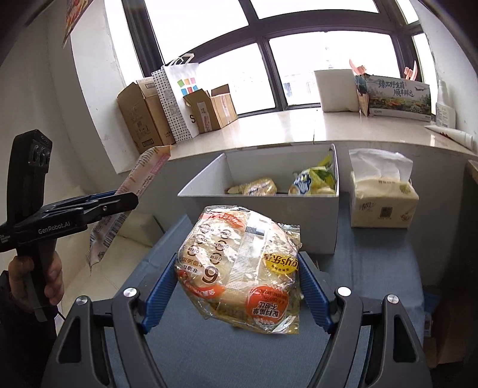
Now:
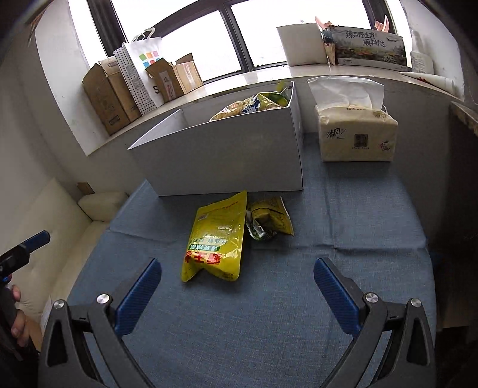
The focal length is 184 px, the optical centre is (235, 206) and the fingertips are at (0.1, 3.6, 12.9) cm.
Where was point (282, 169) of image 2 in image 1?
[321, 238]
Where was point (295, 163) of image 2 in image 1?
[333, 235]
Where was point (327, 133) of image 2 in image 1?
[360, 206]
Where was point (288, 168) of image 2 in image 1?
[326, 239]
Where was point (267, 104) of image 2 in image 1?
[318, 184]
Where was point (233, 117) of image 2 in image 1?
[290, 196]
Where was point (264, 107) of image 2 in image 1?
[316, 187]
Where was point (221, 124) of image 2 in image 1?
[275, 199]
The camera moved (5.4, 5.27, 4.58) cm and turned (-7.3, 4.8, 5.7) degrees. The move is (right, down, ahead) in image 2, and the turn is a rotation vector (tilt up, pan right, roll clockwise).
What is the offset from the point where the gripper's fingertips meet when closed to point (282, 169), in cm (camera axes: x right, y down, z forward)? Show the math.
Same point in image 1: (321, 238)
Lens distortion: too large to triangulate
Depth ≈ 23.3 cm
Right of the camera ≈ 6.1 cm
Down from the camera ≈ -4.9 cm
Offset = (right, down, depth) - fingertips = (6.1, -4.9, 23.3) - (0.1, 3.6, 12.9) = (6.0, -8.5, 10.4) cm
Would closing now pinch that exact spot? no
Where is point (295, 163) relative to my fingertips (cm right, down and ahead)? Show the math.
Same point in image 1: (333, 235)
Lens distortion: too large to triangulate
Depth ≈ 21.9 cm
Right of the camera ≈ 7.6 cm
Down from the camera ≈ -5.5 cm
Offset = (right, down, depth) - fingertips = (7.6, -5.5, 21.9) - (0.1, 3.6, 12.9) = (7.5, -9.1, 9.0) cm
Would closing now pinch that exact spot? no
